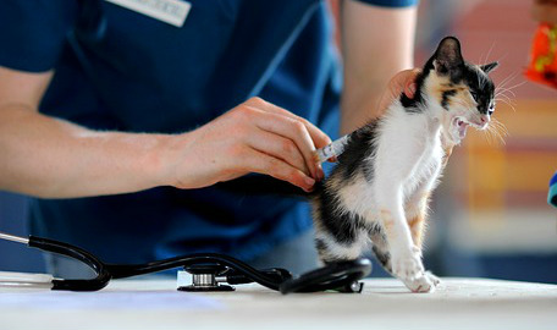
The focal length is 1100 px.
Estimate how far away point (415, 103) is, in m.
0.913
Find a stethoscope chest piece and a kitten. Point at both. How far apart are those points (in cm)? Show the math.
Stethoscope chest piece: pixel (203, 279), depth: about 94.1 cm
Kitten: pixel (395, 169), depth: about 90.5 cm
Gap in the image plane: about 18.6 cm
Depth gap = 94.1 - 90.5 = 3.6 cm
Straight-line distance = sqrt(gap in the image plane^2 + depth gap^2) = sqrt(18.6^2 + 3.6^2) = 18.9 cm
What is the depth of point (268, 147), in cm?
100.7
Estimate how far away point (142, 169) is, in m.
1.114
